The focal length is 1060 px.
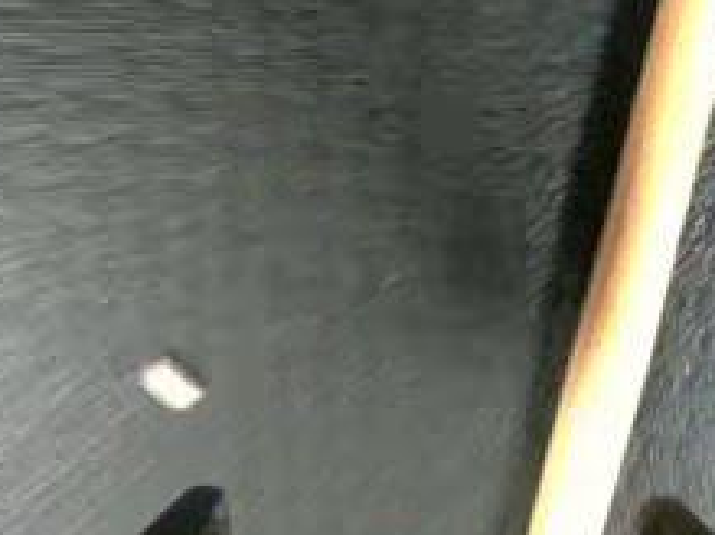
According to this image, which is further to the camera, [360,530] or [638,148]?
[360,530]

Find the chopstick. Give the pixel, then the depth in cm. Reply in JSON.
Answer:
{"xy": [683, 132], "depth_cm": 9.7}

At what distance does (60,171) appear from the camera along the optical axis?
114 millimetres

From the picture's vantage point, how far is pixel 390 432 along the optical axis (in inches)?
4.85

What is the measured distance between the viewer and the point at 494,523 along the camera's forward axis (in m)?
0.127

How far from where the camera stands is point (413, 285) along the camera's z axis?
114 mm

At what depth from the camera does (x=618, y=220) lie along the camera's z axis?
103mm

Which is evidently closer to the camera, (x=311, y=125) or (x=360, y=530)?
(x=311, y=125)

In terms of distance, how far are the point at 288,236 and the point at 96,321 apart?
0.026m

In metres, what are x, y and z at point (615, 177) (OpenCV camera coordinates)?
(0.026, -0.009, 0.104)

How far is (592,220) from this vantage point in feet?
0.350

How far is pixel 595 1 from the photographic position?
9.7cm

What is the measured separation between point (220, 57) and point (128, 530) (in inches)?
2.50

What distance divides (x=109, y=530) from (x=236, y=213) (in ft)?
0.159

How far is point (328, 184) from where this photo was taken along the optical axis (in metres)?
0.110

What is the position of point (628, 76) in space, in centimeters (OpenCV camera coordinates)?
(2.6, -1.8, 9.9)
